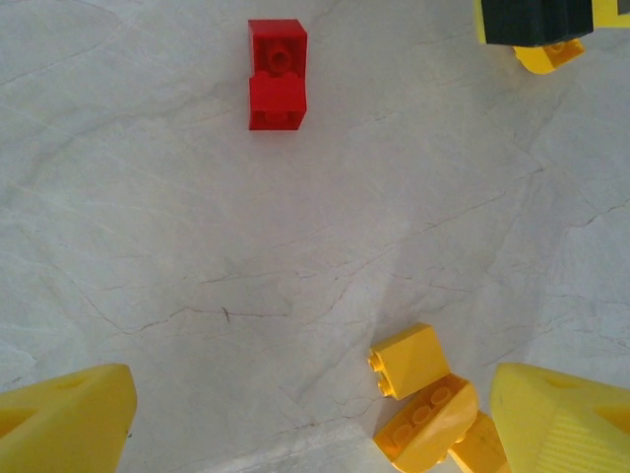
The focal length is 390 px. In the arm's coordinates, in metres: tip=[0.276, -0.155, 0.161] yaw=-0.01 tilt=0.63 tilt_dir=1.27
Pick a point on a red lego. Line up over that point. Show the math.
Red lego: at (279, 39)
Spot straight below the gripper: (261, 329)
Offset right in the image ~ 0.005 m
Offset up in the image ~ 0.167 m
Image right, in the arm's axes = (cos(yaw), sin(yaw)) = (cos(-0.01), sin(-0.01)) = (1.000, -0.010)
Image up, in the arm's axes = (-sin(yaw), cos(yaw)) = (0.010, 1.000)
Move = offset right * image right + offset up * image up = 0.005 * (1.000, -0.010) + 0.167 * (0.010, 1.000) = (0.007, 0.167) m
New position = tip + move = (0.276, -0.155) + (0.007, 0.167) = (0.283, 0.012) m
Length of the move = sqrt(0.007**2 + 0.167**2) = 0.167 m
Lined up already (within 0.02 m)? 0.167 >= 0.02, so no
